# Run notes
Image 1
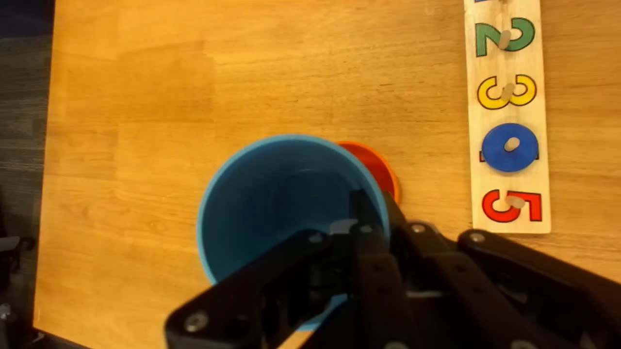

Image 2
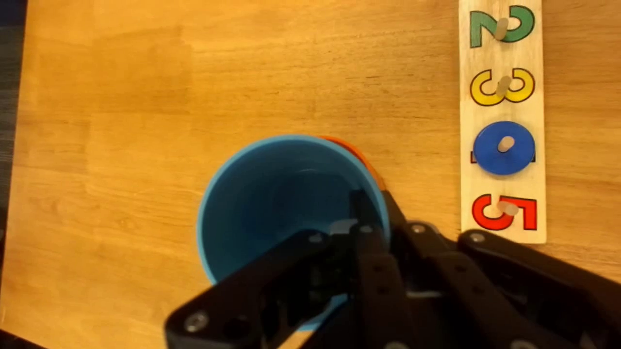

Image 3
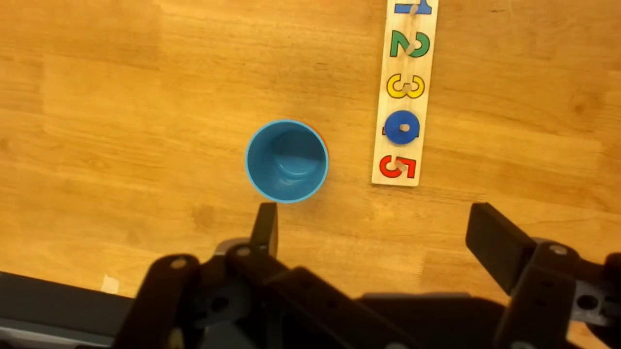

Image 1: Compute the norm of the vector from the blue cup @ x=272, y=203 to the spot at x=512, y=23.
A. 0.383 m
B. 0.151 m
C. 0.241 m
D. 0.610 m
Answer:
C. 0.241 m
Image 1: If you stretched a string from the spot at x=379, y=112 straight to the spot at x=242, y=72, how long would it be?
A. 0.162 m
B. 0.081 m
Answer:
A. 0.162 m
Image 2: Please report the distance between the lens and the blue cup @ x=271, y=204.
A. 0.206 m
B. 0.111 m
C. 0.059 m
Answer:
A. 0.206 m
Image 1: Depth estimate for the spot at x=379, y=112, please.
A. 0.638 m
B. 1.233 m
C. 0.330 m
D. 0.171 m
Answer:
C. 0.330 m
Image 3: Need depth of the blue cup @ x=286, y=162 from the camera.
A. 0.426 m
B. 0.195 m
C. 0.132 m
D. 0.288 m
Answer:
A. 0.426 m
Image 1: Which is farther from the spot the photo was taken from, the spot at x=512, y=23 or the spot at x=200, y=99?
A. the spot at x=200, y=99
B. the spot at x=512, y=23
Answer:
A. the spot at x=200, y=99
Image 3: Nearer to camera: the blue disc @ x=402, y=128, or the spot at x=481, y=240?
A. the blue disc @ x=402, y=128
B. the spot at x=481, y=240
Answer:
B. the spot at x=481, y=240
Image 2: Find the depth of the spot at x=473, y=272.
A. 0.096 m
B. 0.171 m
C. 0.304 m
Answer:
A. 0.096 m
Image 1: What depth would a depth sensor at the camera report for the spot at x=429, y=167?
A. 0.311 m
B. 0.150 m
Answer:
A. 0.311 m
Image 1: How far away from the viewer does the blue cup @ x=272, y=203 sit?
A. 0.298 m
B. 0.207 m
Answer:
B. 0.207 m
